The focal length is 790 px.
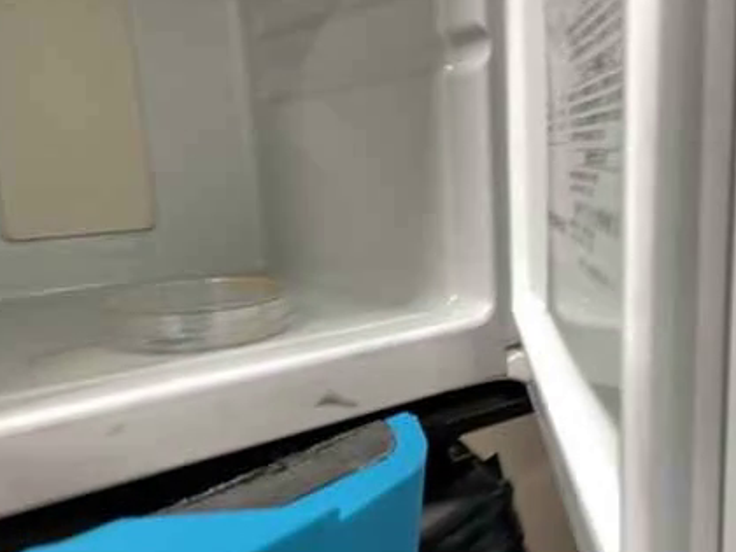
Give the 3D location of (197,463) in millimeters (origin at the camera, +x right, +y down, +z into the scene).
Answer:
(-70, 77, 322)

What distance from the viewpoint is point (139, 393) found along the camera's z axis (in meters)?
0.306

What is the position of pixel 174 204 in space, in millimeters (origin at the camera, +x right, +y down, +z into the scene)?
(-138, -51, 577)

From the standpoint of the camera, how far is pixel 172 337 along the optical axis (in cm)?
37.4

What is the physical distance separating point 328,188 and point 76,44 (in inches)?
7.27

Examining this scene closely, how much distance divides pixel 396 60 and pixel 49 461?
273mm

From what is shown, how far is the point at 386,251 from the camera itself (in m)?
0.474

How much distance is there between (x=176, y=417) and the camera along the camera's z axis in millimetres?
311

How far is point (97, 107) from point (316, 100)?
5.76 inches

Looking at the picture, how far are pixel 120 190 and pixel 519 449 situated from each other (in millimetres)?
328

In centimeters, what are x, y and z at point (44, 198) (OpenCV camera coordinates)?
(-21.0, -4.9, 53.2)

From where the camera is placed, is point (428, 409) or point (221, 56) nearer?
point (428, 409)

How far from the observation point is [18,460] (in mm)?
277

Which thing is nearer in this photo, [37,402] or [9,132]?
[37,402]

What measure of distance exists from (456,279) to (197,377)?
15.8cm

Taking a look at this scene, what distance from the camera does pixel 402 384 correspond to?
37.3 cm

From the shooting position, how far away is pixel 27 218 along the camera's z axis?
528mm

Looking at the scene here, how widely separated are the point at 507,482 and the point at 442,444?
36mm

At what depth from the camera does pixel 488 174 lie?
389 millimetres

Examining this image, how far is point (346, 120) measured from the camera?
49.2 centimetres

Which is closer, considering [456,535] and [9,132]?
[456,535]
